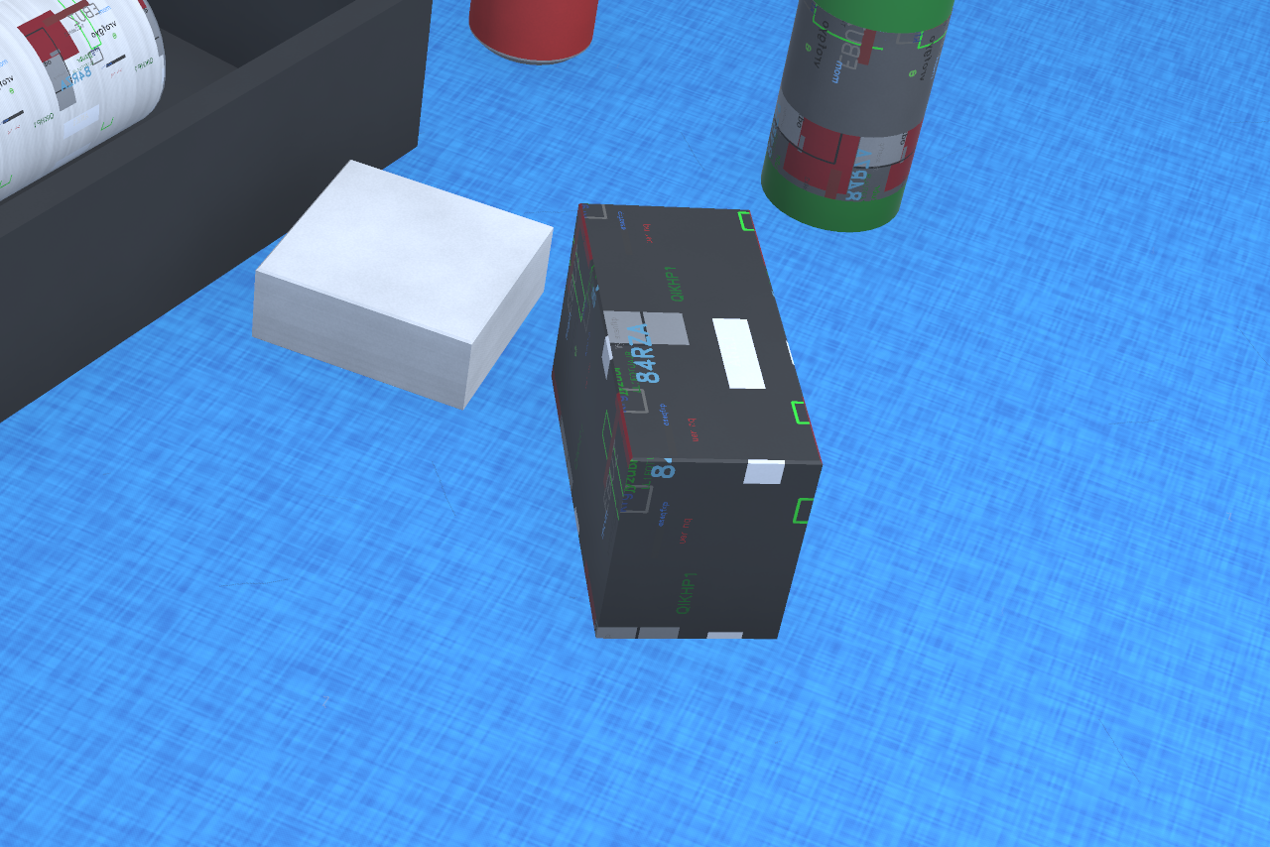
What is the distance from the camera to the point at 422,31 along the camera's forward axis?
918mm

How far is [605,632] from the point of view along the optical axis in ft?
2.503

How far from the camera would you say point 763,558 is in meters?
0.751

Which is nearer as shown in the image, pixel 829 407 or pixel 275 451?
pixel 275 451

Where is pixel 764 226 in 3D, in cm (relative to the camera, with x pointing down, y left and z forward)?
(-7.7, -5.1, 95.0)

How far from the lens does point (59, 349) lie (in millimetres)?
810

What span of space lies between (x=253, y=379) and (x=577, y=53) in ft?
0.828

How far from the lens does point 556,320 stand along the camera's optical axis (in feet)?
2.904

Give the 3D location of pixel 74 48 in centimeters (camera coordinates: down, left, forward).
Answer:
(-13.3, 19.9, 86.0)

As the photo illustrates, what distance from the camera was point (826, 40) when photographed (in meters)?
0.906

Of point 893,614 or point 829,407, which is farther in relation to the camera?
point 829,407

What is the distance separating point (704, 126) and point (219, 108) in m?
0.243

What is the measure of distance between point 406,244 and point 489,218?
0.036m

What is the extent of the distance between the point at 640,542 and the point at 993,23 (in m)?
0.449

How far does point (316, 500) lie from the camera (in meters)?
0.795

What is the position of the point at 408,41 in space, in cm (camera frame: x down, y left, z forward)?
(-14.4, 8.5, 91.2)

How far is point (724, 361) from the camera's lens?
75.7cm

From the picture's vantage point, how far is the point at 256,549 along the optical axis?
77.3 cm

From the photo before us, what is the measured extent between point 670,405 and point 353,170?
20.6 cm

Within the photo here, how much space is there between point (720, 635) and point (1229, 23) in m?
0.505
